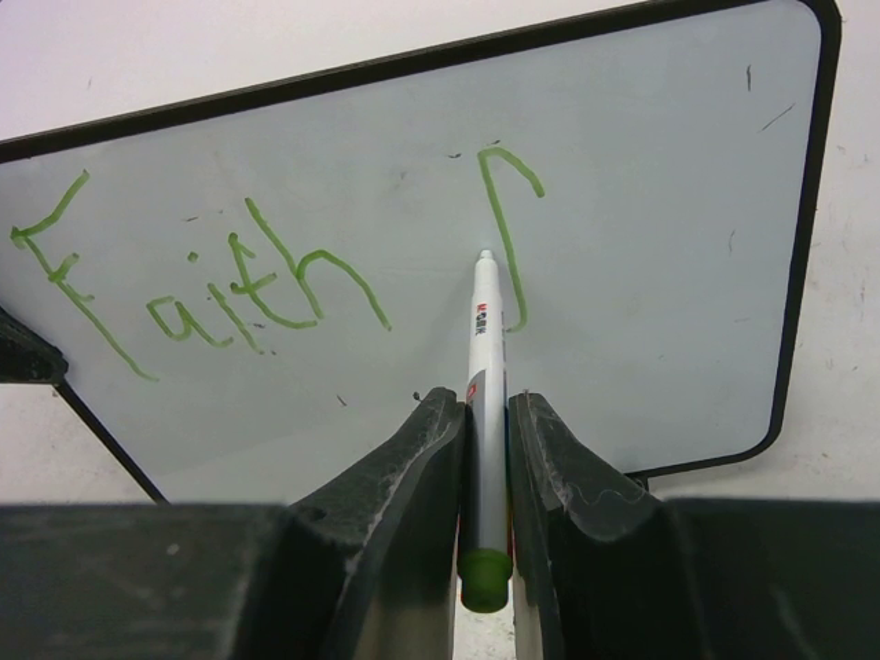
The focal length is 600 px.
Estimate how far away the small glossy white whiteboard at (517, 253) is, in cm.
21.1
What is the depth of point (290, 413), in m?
0.25
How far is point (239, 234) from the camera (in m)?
0.20
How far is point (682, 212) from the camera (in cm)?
19.6
